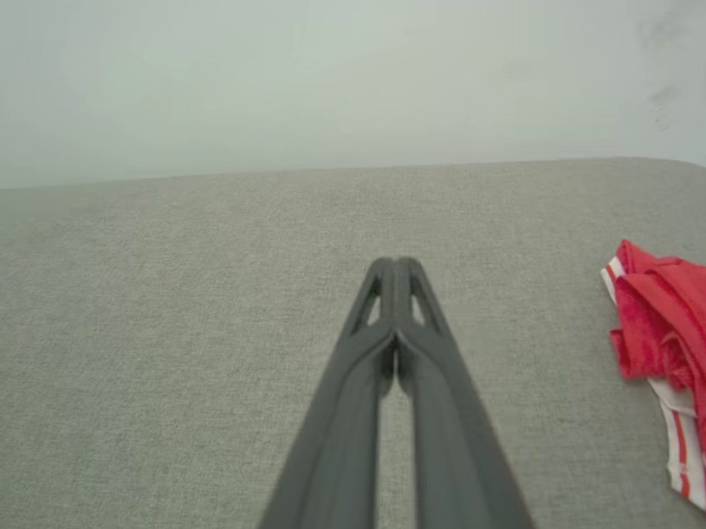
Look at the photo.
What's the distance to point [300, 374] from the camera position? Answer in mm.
Point [300, 374] sits about 268 mm away.
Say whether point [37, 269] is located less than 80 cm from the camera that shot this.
yes
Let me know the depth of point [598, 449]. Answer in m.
0.211 m.
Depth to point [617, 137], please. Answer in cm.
The camera is 58.2 cm from point [617, 137].
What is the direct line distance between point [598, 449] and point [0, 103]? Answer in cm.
It comes to 92.6 cm.
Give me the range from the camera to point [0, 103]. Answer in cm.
Point [0, 103] sits about 70.8 cm away.
